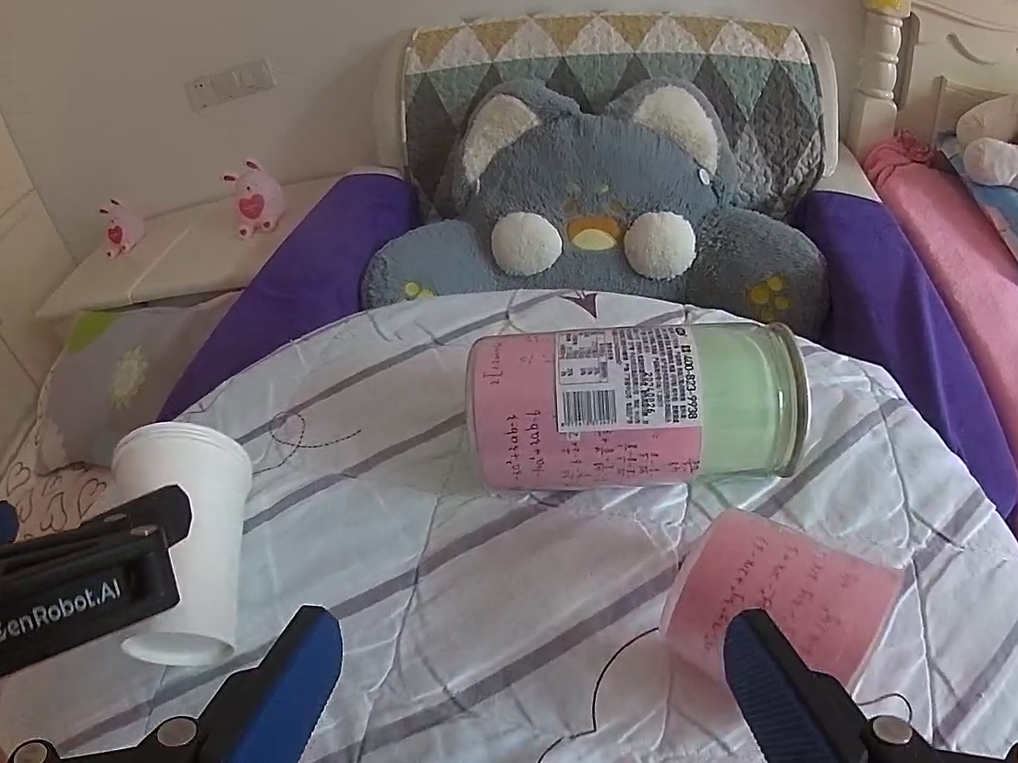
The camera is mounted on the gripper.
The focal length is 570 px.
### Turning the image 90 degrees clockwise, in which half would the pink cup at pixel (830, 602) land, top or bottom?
bottom

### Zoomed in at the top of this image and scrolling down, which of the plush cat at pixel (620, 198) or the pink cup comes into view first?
the plush cat

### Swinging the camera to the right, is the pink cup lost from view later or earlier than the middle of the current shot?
later

